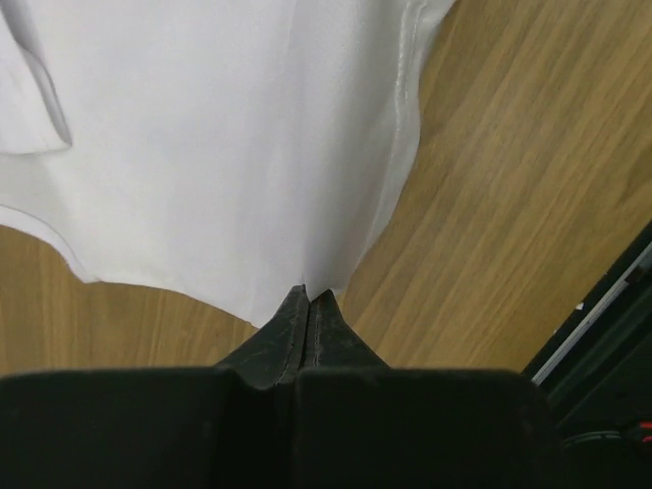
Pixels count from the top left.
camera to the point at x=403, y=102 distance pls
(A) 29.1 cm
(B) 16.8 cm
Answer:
B
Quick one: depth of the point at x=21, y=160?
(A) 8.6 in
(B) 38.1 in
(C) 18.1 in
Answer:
A
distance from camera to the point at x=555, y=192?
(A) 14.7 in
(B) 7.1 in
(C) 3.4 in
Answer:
B
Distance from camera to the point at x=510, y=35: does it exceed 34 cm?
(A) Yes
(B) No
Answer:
B
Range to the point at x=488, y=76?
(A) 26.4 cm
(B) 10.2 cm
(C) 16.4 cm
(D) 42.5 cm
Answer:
C
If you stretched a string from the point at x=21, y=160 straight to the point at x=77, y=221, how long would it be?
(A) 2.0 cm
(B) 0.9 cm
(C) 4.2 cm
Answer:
C
